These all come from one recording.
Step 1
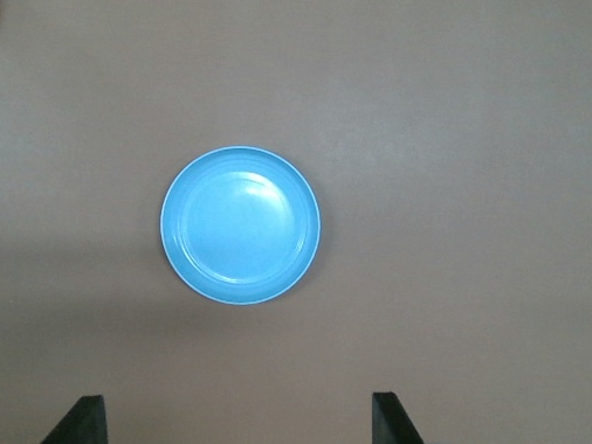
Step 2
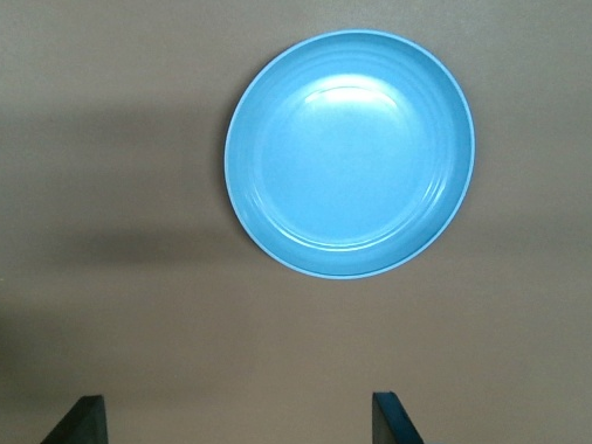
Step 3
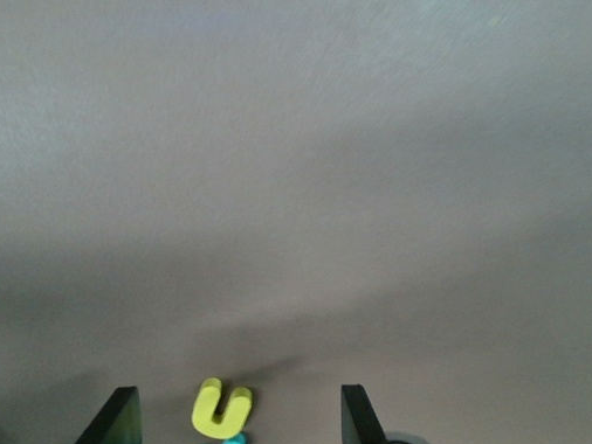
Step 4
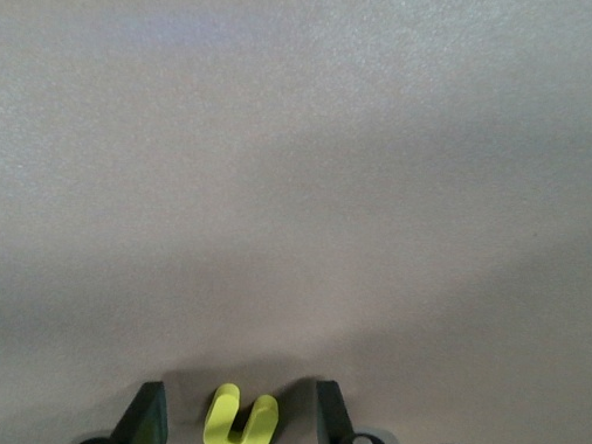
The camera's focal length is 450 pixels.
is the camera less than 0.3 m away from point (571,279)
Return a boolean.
True

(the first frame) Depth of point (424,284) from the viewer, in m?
As far as I can tell, point (424,284) is 0.600 m from the camera.

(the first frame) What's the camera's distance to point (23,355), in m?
Seen from the camera, point (23,355) lies at a depth of 0.581 m.

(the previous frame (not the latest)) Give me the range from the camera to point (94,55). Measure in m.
As far as I can tell, point (94,55) is 0.176 m from the camera.

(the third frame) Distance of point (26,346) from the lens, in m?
Point (26,346) has a depth from the camera of 0.193 m.

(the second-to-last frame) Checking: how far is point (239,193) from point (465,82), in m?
Measured point to point, point (239,193) and point (465,82) are 0.105 m apart.

